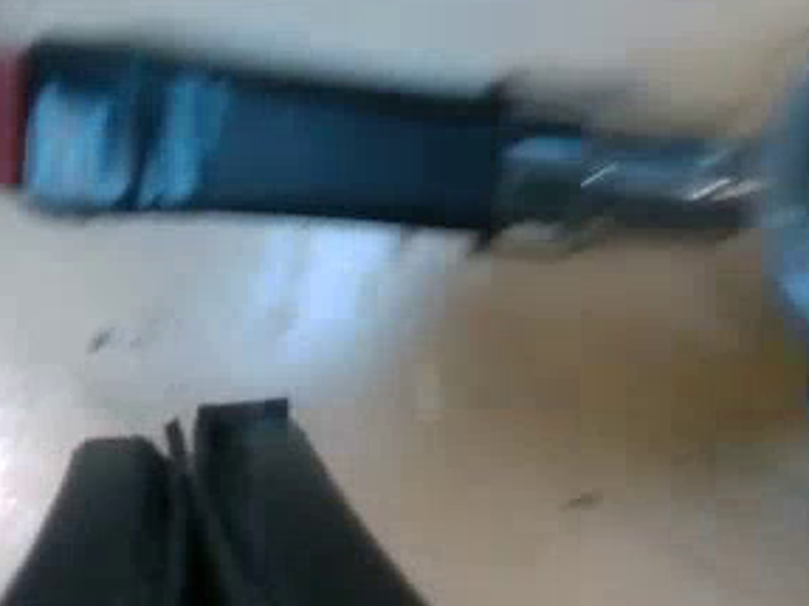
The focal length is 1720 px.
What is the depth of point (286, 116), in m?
0.246
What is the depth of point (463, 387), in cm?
26.3
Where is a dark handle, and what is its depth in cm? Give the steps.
Pixel: (139, 131)
Edge pixels: (28, 125), (499, 150)
Size in the image = sqrt((499 - 28)**2 + (150 - 125)**2) = 472 px
True size ~ 6.7 cm
Distance = focal length * true size / size in the image = 1720 * 6.7 / 472 = 24.4 cm
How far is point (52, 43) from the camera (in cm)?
27.5
